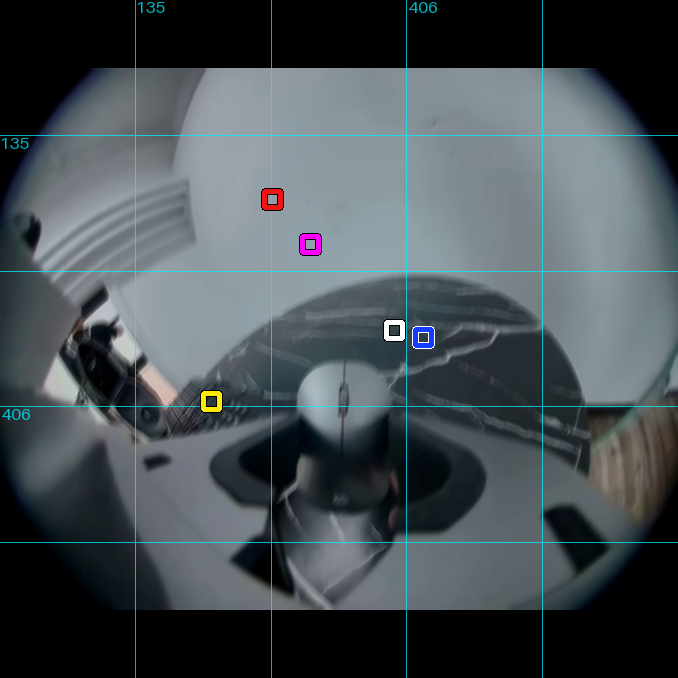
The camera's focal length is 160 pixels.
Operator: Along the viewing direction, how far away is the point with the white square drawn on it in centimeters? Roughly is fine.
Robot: about 28 cm
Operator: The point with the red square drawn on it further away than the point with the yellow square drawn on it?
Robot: yep
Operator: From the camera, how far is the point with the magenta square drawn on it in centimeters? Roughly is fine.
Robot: about 62 cm
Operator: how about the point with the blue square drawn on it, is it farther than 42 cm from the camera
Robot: nope
